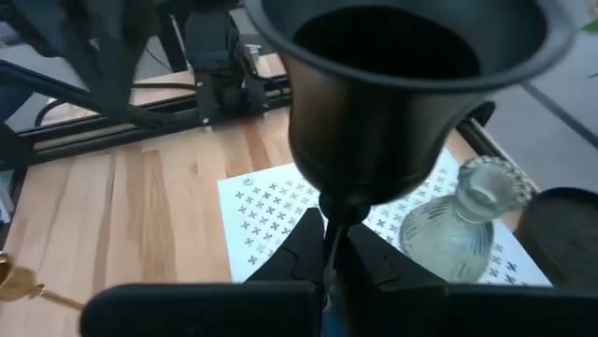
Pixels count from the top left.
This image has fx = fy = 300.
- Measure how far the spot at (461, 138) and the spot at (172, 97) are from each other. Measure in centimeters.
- Approximately 54 cm.
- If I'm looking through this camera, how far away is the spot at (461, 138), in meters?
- Looks like 0.51 m.
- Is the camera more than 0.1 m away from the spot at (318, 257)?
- No
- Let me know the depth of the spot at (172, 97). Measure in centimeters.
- Around 60 cm.
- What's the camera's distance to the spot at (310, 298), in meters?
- Its depth is about 0.03 m.
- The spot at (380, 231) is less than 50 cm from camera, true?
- Yes
